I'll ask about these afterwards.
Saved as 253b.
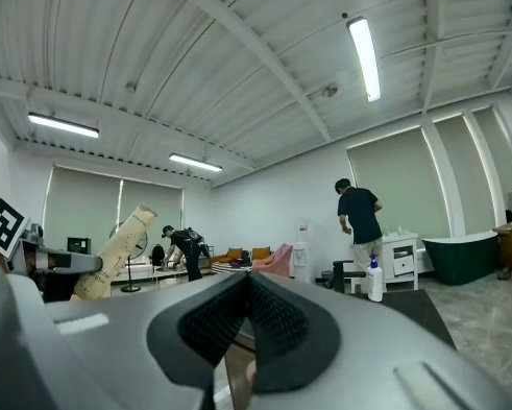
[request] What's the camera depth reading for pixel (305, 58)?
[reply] Around 1.29 m.
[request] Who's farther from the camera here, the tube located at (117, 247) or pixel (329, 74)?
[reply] Pixel (329, 74).
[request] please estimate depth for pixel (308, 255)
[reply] Around 2.68 m.
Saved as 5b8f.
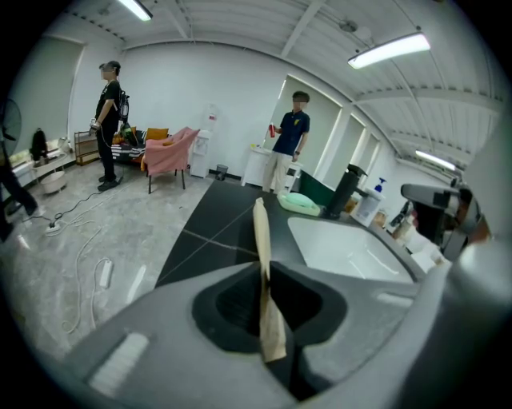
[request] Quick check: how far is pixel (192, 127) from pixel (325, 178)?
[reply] Around 3.38 m.
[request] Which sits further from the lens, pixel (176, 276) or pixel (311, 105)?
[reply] Pixel (311, 105).
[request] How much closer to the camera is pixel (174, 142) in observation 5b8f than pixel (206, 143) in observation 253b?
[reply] 1.27 m.
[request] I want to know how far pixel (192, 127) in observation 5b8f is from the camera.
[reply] Around 1.92 m.
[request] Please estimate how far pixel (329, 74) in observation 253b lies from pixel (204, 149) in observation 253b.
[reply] Around 2.33 m.
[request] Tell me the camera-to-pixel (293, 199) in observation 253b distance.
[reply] Around 3.35 m.
